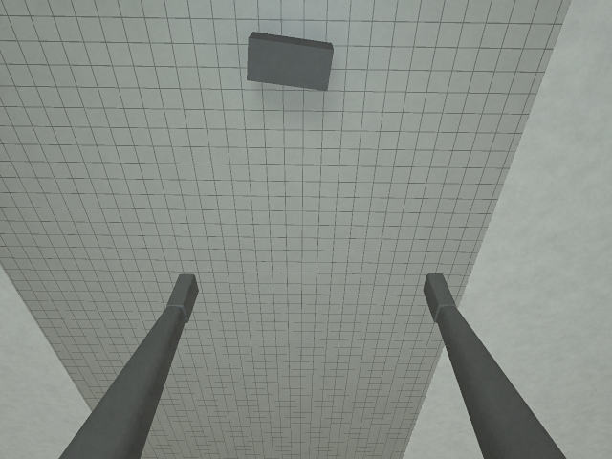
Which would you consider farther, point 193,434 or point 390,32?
point 193,434

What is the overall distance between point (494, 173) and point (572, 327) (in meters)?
2.02

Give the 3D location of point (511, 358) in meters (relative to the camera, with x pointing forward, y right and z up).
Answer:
(2.104, 1.160, -0.728)

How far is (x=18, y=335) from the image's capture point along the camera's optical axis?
79.09 inches

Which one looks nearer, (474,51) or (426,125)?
(474,51)

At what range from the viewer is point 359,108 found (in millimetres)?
378

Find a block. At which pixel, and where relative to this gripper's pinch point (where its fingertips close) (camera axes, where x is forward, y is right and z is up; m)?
[289,61], offset (0.175, -0.016, 0.166)

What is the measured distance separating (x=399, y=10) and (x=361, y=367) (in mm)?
531

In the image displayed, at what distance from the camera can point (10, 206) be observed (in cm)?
44.9

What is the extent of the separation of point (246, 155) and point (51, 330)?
1.470 ft

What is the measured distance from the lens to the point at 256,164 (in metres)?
0.41

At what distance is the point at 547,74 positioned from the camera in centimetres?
121.3

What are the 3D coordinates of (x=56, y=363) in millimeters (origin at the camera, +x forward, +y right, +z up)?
(2160, -1447, -780)

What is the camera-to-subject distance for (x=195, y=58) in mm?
351

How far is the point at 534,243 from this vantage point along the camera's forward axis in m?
1.62

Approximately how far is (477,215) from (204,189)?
330mm

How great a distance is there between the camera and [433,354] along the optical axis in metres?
0.61
